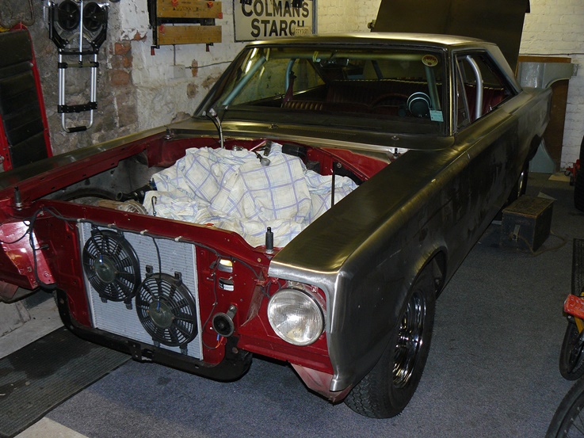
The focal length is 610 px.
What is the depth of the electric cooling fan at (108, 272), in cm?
226.1
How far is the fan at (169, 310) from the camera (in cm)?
218.3
